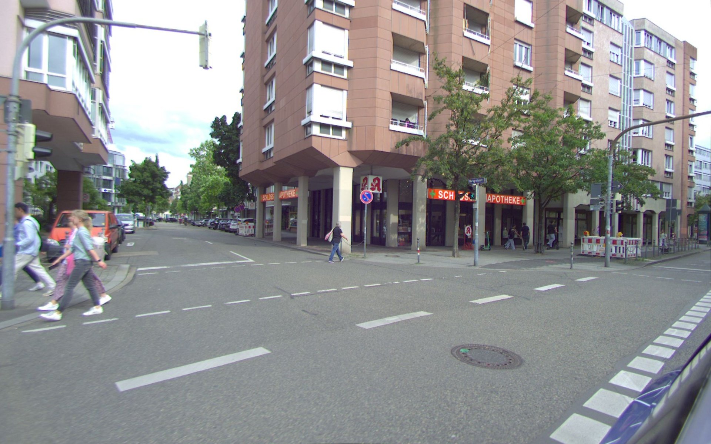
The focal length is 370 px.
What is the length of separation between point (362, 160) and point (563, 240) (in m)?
19.1

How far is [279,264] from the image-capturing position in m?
13.0

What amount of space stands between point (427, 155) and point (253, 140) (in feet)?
49.2

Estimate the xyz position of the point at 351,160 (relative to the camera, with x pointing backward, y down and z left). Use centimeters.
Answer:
(-1850, -280, -6)

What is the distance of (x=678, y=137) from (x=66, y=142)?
5135 cm

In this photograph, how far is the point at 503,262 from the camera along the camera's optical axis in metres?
15.7

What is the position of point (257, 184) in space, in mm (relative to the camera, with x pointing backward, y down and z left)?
(-31119, -2716, 7850)

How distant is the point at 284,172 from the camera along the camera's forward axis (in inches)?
982

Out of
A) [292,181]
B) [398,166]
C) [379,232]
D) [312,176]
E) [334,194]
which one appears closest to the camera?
[334,194]

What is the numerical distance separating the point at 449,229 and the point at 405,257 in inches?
391

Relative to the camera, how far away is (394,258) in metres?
16.2

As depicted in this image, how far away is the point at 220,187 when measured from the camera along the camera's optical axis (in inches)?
2182

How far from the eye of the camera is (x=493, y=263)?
50.3 feet

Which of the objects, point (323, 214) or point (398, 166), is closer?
point (398, 166)

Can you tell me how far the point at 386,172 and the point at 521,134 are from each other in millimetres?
8142

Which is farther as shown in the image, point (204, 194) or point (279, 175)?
point (204, 194)

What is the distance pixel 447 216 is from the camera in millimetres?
25431

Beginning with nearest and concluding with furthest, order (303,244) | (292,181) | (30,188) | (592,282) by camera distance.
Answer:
(592,282), (303,244), (292,181), (30,188)

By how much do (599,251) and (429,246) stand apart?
30.2 ft

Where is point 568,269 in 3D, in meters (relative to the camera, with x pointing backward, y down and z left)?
(-13.76, 1.87, -8.15)

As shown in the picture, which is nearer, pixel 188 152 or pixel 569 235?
pixel 569 235

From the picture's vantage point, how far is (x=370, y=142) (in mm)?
18057

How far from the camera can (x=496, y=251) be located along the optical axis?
21.4 metres
